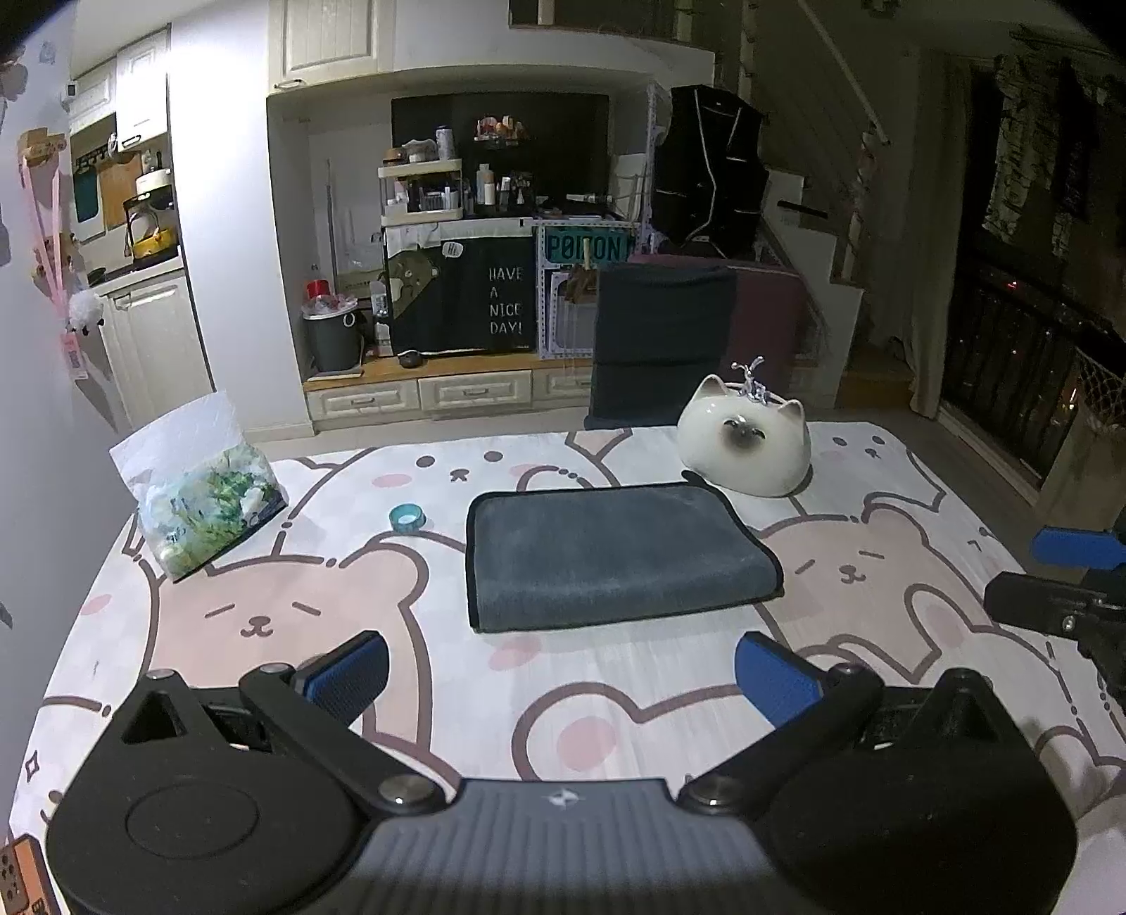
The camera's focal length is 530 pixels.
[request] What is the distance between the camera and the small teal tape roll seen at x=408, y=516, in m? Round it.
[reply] 0.57m
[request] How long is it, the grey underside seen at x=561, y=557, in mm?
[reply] 288mm
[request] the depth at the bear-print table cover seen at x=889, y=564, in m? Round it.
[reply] 0.53m
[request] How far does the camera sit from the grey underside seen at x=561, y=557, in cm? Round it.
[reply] 52cm
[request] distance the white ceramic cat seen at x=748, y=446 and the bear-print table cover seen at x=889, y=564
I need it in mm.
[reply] 223mm
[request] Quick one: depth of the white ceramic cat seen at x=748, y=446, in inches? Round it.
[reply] 23in
